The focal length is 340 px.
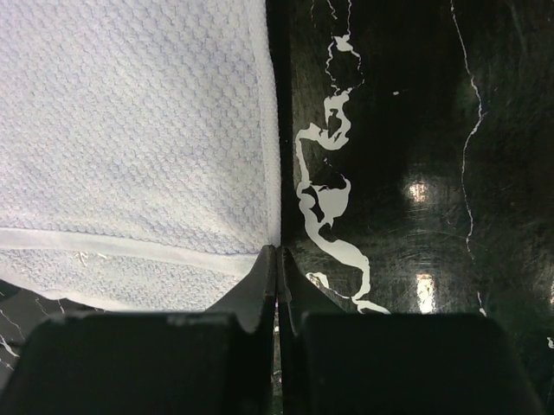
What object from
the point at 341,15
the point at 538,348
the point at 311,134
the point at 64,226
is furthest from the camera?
the point at 64,226

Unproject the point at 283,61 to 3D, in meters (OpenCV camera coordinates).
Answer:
(0.001, -0.053, 0.119)

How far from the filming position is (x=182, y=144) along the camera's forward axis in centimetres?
14.7

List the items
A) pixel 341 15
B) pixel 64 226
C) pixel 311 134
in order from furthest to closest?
pixel 64 226 → pixel 311 134 → pixel 341 15

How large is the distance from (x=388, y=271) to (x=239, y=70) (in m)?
0.11

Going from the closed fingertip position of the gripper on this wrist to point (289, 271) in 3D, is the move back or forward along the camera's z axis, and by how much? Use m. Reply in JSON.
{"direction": "back", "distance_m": 0.037}

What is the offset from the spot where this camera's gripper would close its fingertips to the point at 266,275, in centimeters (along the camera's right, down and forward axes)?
(-0.3, 0.1, -4.1)

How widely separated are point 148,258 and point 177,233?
31 mm

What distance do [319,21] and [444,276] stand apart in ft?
0.37

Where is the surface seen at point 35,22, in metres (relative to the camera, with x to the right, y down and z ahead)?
(-0.101, -0.078, 0.138)

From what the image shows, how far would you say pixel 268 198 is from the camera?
147mm

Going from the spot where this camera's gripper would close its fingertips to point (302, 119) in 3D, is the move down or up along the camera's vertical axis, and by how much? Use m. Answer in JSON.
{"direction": "up", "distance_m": 0.054}

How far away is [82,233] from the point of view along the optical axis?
192 mm

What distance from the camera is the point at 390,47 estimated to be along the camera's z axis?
10.8cm

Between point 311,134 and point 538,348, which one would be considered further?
point 538,348

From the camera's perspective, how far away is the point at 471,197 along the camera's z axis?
126 mm

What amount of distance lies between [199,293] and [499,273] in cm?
14.8

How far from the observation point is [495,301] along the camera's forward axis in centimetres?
14.6

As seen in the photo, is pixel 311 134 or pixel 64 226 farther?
pixel 64 226

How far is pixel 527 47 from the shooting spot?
99 millimetres

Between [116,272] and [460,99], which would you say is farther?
[116,272]

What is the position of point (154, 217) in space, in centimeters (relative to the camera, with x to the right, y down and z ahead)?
(-6.3, 0.3, 17.0)

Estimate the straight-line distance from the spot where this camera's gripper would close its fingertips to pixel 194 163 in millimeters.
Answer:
54

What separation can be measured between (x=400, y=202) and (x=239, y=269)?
0.275 ft

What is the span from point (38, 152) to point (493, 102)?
20.3cm

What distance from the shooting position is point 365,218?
142 mm

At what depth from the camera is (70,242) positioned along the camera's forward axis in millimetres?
200
